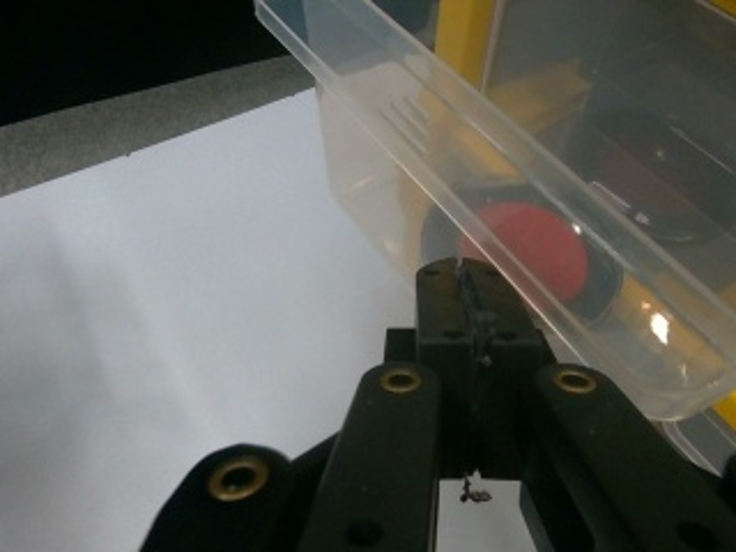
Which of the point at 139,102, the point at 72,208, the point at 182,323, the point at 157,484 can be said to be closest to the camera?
the point at 157,484

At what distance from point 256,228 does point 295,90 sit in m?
1.051

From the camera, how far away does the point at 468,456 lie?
0.268 ft

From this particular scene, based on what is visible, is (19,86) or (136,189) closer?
(136,189)

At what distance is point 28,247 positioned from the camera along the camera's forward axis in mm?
310

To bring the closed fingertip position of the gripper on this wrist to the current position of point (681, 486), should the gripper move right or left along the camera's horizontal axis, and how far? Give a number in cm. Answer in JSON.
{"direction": "right", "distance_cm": 1.6}

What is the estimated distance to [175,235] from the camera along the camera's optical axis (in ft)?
1.033

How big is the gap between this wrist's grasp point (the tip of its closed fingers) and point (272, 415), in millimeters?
168

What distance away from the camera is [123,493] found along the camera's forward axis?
235mm

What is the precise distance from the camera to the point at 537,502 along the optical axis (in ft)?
0.233

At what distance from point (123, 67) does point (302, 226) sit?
3.550ft

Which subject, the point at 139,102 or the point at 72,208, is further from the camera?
the point at 139,102

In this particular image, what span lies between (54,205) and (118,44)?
3.211 ft

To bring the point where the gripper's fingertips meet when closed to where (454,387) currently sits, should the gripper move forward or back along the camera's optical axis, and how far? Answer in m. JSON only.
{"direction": "back", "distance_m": 0.030}

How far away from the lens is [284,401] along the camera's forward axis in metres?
0.257

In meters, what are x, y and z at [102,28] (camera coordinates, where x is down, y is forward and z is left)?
(-0.514, 1.079, 0.549)

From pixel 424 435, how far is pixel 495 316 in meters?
0.033

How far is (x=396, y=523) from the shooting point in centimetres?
5.0

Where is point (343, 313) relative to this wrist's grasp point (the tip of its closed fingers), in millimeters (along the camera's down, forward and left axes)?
(15, 172, 31)

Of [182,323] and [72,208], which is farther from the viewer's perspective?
[72,208]

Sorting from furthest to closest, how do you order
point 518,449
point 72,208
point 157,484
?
1. point 72,208
2. point 157,484
3. point 518,449

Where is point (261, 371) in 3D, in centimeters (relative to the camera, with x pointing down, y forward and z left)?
(5.0, 26.6, 5.5)

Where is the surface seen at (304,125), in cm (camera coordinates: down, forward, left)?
(-11.0, 36.8, 4.5)

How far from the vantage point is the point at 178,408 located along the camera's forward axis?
0.256 meters

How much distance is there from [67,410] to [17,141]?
1186 mm

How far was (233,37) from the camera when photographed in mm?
1215
